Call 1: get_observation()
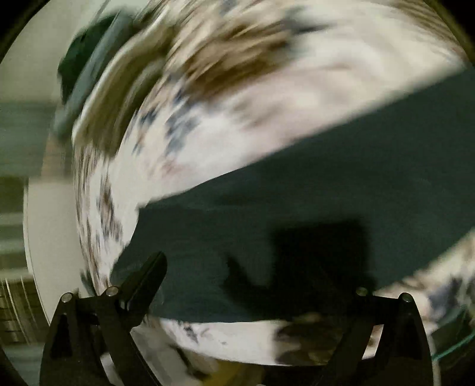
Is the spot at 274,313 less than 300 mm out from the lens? Yes
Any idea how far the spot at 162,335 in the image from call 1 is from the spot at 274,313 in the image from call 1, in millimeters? 338 mm
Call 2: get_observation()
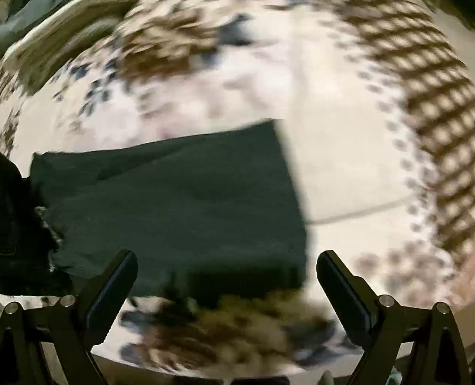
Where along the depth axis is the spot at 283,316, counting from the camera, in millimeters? 178 mm
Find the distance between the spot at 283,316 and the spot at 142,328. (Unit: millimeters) 149 mm
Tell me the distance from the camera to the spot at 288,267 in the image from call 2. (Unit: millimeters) 185 mm
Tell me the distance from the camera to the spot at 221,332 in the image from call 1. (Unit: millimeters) 212 mm
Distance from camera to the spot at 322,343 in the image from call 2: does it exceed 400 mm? No
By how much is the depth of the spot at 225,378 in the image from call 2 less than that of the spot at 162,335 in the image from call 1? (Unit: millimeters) 142 mm
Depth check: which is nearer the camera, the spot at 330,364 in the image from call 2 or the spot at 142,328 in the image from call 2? The spot at 330,364 in the image from call 2
